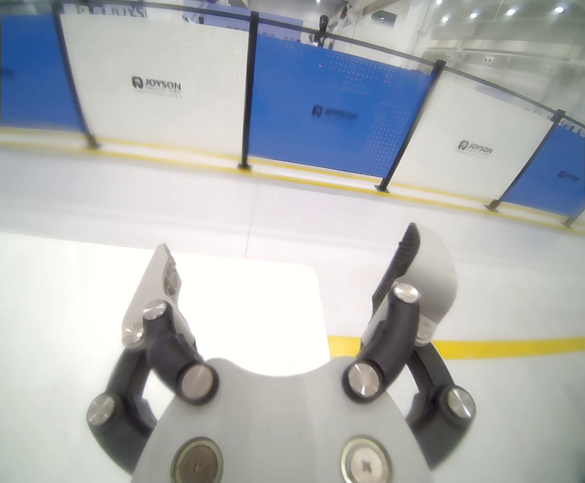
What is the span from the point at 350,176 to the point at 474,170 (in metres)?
1.309

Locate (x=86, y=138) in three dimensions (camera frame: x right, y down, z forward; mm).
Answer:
(-1937, -913, 2004)

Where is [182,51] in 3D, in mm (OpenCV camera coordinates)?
(-793, -1376, 1583)

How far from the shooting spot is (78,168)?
1.714 m

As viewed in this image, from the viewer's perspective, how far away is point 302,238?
4.954 feet

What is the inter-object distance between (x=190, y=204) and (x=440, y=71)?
2211 millimetres

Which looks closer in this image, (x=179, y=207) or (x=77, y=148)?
(x=179, y=207)

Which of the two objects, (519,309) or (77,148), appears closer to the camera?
(519,309)

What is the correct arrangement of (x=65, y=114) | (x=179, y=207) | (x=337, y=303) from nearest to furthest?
(x=337, y=303) → (x=179, y=207) → (x=65, y=114)

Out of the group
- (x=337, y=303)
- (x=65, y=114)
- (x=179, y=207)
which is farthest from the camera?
(x=65, y=114)

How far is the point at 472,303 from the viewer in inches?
52.61

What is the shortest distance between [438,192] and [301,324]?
263.3cm

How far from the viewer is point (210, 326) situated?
36.2 cm

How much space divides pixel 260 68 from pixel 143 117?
1123mm

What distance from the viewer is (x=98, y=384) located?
0.276 meters

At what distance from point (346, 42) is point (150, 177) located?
1.840 meters

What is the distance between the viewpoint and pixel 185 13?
4.722ft

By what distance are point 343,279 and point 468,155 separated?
77.20 inches

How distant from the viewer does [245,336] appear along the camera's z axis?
0.359 m

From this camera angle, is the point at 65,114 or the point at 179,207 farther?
the point at 65,114

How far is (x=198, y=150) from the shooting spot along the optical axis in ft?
6.840

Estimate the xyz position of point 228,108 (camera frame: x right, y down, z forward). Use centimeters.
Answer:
(-50.2, -106.2, 184.5)

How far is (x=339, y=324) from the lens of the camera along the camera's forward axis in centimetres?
109.6
